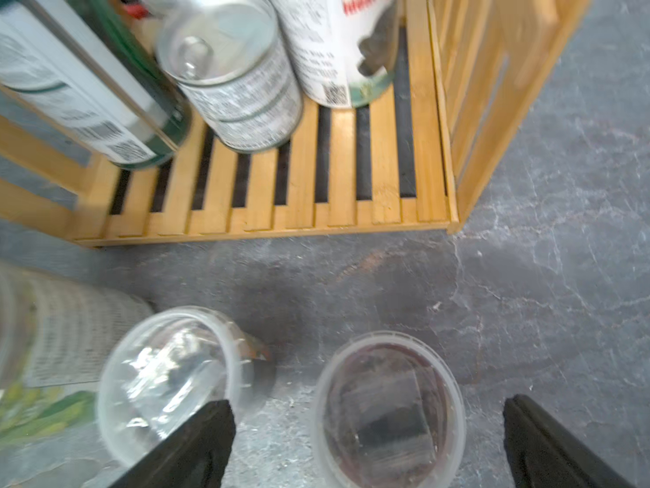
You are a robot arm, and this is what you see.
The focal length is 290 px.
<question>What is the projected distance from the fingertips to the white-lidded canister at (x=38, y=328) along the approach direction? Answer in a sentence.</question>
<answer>The along-axis distance from the fingertips to the white-lidded canister at (x=38, y=328) works out to 4.3 cm.</answer>
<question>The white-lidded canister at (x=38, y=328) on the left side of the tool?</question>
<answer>Yep</answer>
